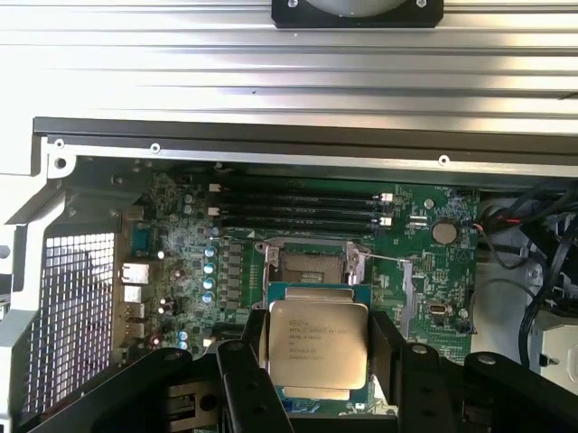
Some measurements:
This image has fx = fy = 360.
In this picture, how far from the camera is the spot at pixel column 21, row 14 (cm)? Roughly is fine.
36
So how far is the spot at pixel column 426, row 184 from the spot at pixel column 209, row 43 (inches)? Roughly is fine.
10
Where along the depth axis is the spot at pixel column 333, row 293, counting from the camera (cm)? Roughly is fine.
15
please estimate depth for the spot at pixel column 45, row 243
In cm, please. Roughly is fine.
20
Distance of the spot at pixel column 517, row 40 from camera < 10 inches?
no
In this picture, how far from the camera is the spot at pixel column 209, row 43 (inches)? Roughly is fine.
14
